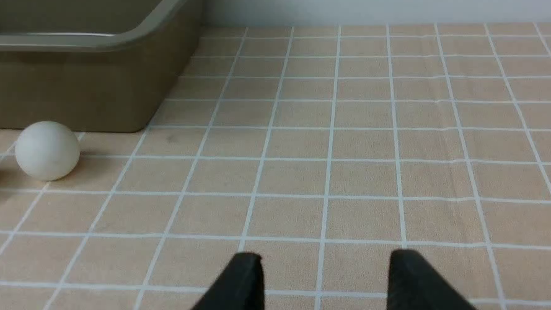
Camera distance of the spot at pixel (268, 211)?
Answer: 36 cm.
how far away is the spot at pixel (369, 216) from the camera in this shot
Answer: Maybe 35 cm.
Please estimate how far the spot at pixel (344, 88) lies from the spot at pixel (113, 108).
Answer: Somewhere around 19 cm.
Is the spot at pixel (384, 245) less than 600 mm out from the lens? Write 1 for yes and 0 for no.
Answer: 1
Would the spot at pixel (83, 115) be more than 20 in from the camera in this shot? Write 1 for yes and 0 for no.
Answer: 0
